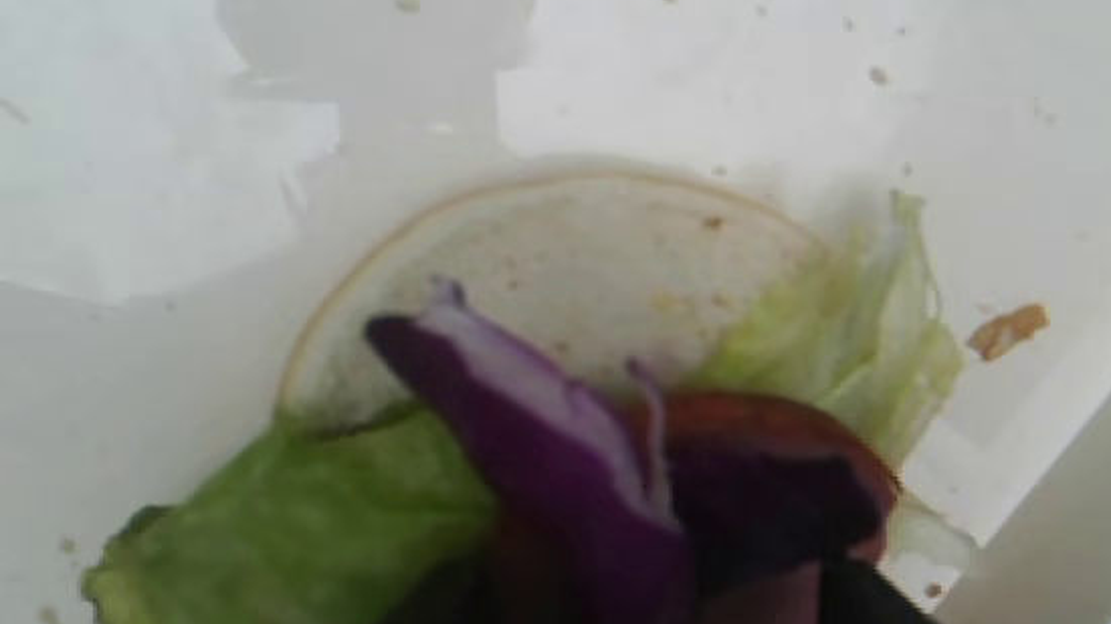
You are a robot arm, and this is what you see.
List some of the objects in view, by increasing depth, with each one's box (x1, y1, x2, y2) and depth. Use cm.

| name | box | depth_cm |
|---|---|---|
| green lettuce leaf | [689, 192, 964, 469] | 13.5 |
| brown food crumb | [968, 303, 1050, 361] | 16.2 |

